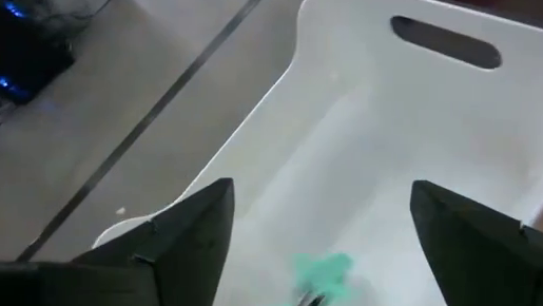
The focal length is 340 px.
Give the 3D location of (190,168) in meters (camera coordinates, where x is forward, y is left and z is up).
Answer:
(1.444, 0.333, -0.062)

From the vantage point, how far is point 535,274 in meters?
0.057

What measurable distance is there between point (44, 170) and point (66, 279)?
220.6 centimetres

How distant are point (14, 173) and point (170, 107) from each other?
3.530 feet

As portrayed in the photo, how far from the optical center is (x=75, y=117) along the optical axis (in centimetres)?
200.4

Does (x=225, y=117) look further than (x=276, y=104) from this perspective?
Yes

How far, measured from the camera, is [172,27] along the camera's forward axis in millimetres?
1984

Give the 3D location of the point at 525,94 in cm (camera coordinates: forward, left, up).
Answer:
(13.5, -10.7, 2.5)

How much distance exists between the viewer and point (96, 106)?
6.429 ft

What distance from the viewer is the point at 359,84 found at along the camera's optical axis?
215mm

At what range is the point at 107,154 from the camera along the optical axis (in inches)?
68.10

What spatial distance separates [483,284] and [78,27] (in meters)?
2.941

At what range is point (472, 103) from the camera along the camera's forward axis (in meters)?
0.164

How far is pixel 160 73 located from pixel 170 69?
0.206ft

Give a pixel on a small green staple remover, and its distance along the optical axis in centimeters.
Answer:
(313, 282), 18.8 centimeters

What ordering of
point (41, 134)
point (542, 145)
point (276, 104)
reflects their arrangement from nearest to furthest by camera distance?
1. point (542, 145)
2. point (276, 104)
3. point (41, 134)

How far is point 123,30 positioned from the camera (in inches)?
87.04

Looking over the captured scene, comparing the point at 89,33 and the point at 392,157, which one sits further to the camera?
the point at 89,33

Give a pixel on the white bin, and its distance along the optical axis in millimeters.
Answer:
(450,130), 184 millimeters
